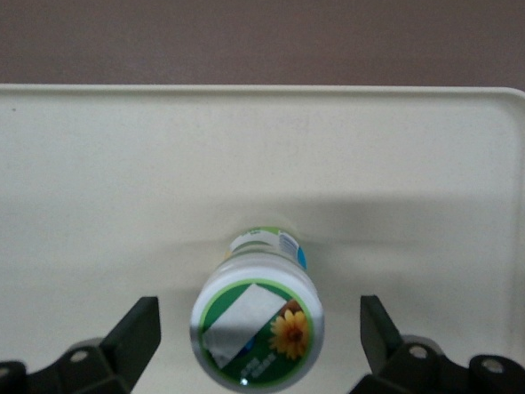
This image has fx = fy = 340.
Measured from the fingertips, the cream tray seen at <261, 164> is 8.7 cm away.
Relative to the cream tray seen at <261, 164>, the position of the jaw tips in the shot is lower.
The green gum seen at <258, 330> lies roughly 2.6 cm from the fingertips.
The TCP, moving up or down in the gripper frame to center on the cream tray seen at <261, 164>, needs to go 5.6 cm up.
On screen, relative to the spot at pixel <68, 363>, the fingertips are higher.
